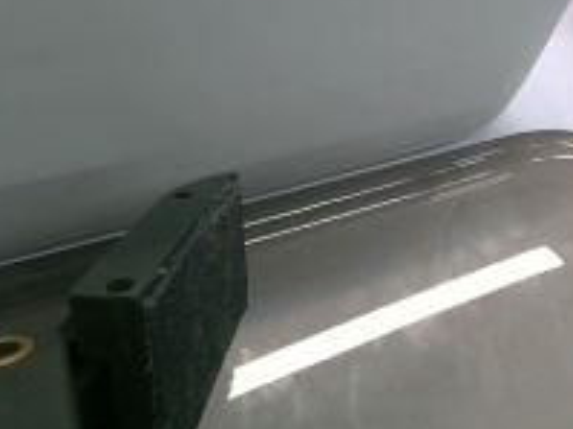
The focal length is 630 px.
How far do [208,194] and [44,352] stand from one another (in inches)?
1.26

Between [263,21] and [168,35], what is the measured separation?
0.016 meters

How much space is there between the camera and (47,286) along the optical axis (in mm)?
123

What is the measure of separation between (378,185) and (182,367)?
8.8 centimetres

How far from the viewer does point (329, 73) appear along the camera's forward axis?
0.402ft

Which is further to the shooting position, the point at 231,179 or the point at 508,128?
the point at 508,128

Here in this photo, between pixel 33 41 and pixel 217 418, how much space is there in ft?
0.232

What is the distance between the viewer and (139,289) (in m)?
0.070

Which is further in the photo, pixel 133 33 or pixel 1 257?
pixel 1 257

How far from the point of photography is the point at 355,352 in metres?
0.129

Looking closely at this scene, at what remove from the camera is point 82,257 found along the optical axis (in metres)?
0.122

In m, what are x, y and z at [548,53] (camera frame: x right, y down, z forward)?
(0.092, -0.057, 0.207)

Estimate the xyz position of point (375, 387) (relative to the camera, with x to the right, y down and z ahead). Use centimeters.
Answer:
(1.8, 3.5, 12.5)

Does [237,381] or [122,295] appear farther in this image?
[237,381]

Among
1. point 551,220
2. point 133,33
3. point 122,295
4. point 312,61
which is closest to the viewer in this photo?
point 122,295

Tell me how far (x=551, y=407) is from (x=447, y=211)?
53mm

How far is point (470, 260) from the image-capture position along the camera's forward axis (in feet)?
0.477

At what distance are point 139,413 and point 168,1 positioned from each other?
58 millimetres

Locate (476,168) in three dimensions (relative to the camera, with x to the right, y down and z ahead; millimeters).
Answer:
(51, -12, 163)

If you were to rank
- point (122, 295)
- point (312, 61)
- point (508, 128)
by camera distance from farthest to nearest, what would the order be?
point (508, 128), point (312, 61), point (122, 295)

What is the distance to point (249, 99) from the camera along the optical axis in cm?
12.0

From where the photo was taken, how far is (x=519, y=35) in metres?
0.141

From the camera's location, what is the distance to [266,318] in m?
0.133
